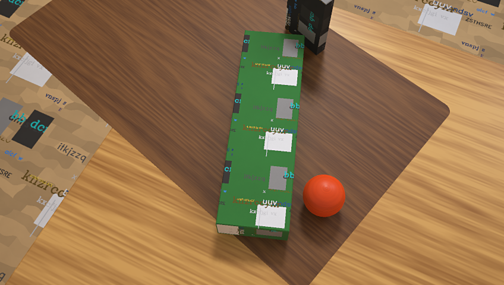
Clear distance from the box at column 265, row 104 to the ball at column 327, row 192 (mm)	10
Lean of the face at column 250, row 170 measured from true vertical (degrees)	90
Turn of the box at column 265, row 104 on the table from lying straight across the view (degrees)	84
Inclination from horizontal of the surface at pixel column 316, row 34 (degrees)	90
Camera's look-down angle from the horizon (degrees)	63
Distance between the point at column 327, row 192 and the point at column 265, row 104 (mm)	114
